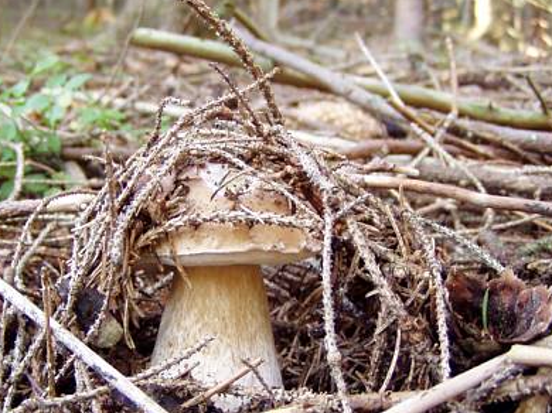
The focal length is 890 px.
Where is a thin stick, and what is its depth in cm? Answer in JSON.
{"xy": [140, 398], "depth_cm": 28.7}
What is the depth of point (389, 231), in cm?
34.5
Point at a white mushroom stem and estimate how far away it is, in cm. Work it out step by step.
Position in the image: (228, 328)
Edge pixels: (193, 266), (251, 392)
Size in pixels = sqrt((251 - 193)^2 + (392 - 266)^2) = 139 px
Actual size: about 5.6 cm
Distance = focal length * actual size / size in pixels = 890 * 5.6 / 139 = 35.9 cm
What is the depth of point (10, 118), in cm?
50.3
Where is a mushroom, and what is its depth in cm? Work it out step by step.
Position in the image: (225, 282)
Edge pixels: (222, 409), (228, 166)
Size in pixels = sqrt((228 - 222)^2 + (409 - 166)^2) = 243 px
Actual size: about 9.7 cm
Distance = focal length * actual size / size in pixels = 890 * 9.7 / 243 = 35.5 cm
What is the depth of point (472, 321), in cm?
32.3
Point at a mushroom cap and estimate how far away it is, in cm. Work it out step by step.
Position in the image: (232, 234)
Edge pixels: (184, 211), (316, 242)
Size in pixels = sqrt((316 - 184)^2 + (242 - 211)^2) = 136 px
Actual size: about 4.9 cm
Distance = focal length * actual size / size in pixels = 890 * 4.9 / 136 = 32.1 cm
